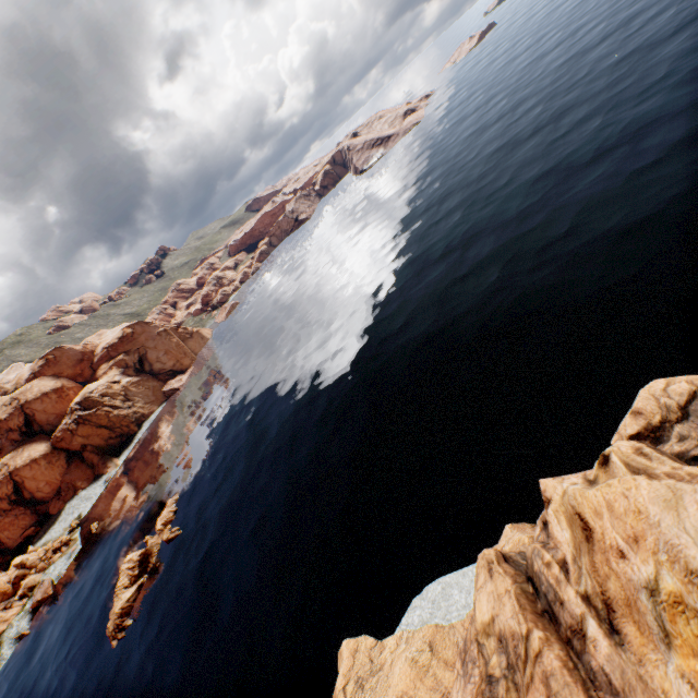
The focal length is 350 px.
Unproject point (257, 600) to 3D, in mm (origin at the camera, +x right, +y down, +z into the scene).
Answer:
(-7734, 21351, 29641)

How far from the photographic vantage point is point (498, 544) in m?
20.0

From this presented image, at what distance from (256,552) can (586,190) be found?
50.6m

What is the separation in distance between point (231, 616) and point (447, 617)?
20.8 metres

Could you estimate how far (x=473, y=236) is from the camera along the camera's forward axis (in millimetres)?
46875

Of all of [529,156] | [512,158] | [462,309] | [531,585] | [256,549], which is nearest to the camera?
[531,585]

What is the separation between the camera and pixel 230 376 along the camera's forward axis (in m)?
73.4

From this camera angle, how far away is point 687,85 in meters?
38.6

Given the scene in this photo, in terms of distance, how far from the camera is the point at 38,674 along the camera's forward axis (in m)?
44.4

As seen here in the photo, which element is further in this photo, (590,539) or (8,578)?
(8,578)

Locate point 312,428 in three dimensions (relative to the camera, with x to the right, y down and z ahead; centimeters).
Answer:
(-434, 939, 4144)

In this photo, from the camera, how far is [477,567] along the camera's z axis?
523 inches

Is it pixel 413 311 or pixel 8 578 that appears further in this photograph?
pixel 8 578

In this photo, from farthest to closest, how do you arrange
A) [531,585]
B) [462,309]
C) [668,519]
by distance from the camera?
[462,309] > [531,585] > [668,519]

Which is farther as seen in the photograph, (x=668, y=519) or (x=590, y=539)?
(x=590, y=539)

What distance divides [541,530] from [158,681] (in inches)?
1504

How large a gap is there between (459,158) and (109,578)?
3683 inches

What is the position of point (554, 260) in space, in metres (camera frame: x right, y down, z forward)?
(19.94, -8.62, 33.84)

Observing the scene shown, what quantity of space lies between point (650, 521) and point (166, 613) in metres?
45.5

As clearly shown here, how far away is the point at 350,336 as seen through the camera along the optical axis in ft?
166

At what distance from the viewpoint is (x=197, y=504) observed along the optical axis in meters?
46.9

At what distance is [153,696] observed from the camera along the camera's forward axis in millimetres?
30109

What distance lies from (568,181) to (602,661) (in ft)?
157
